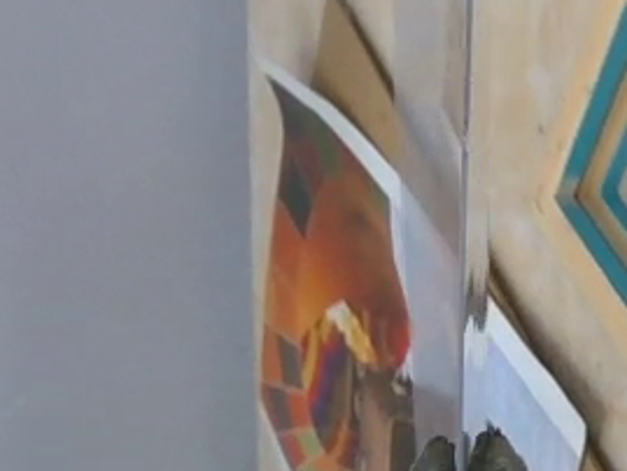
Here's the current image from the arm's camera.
Taking the surface at (560,278) as the closer one, how much farther is the surface at (129,178) (centimeters)? Format: JSON

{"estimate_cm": 48.1}

Give me the depth of the surface at (385,388). I need it in centimeters. Format: JSON

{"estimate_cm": 53.7}

How far into the scene is the surface at (565,343), counting from the camera (centimeters)? Format: JSON

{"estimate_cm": 36.5}

how far away is the surface at (150,311) from the camera in this shot
I need it in centimeters. Format: JSON

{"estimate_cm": 86.2}

Could you check which is nearer to the camera, the surface at (530,192) or the surface at (593,152)? Format: JSON

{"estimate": "surface at (593,152)"}

Now find how far the surface at (129,178) is from the surface at (530,192). I need it in centimeters. Format: JSON

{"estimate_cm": 51.5}

